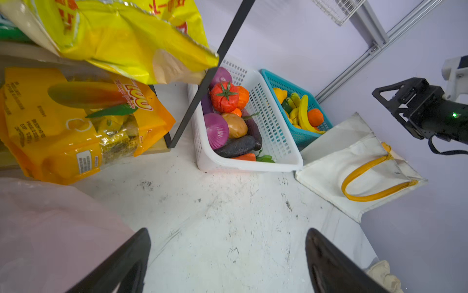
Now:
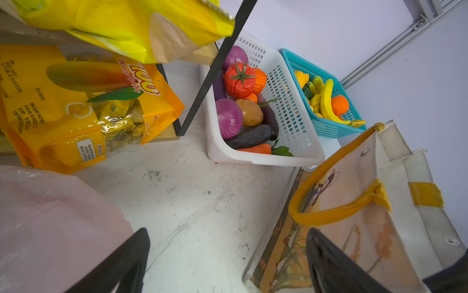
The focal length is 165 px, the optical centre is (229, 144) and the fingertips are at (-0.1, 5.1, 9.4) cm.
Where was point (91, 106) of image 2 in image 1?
[90, 121]
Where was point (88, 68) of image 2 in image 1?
[88, 88]
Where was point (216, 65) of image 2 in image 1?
[204, 84]
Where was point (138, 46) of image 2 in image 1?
[142, 71]
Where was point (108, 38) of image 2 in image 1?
[118, 65]
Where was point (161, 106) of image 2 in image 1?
[154, 120]
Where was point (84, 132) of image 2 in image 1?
[84, 145]
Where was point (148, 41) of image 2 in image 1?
[151, 67]
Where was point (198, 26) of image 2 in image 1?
[193, 59]
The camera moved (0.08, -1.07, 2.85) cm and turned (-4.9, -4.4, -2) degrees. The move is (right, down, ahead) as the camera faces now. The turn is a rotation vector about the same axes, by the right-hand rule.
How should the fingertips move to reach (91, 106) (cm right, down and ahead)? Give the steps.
In image 1: (90, 121)
Lens distortion: small
Without the rotation = (90, 121) rotated by (4.9, 4.4, 2) degrees = (109, 104)
Disparity in x = 109 − 91 = 18 px
Pixels from centre = 109 − 229 = -120 px
Depth = (focal length × move right − pixels from centre × move ahead) / disparity = (165 × 0.08 − (-120) × 2.85) / 18 = (13.2 − (-342)) / 18 = 355.2 / 18 = 19.7 cm
Right of the camera ≈ -16.6 cm
Down from the camera ≈ -4.3 cm
Offset = (right, down, depth) − fingertips = (-16.6, -4.3, 19.7) − (-0.1, 5.1, 9.4) = (-16.5, -9.4, 10.3) cm
Between the fingers? no
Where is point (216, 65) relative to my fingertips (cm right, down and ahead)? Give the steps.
In image 1: (204, 84)
Lens distortion: small
Without the rotation = (204, 84) rotated by (4.9, 4.4, 2) degrees = (219, 67)
Disparity in x = 219 − 216 = 3 px, too small to triangulate
Depth by eye ≈ 19.0 cm
Right of the camera ≈ -1.6 cm
Down from the camera ≈ -8.6 cm
Offset = (right, down, depth) − fingertips = (-1.6, -8.6, 19.0) − (-0.1, 5.1, 9.4) = (-1.5, -13.7, 9.6) cm
Between the fingers? no
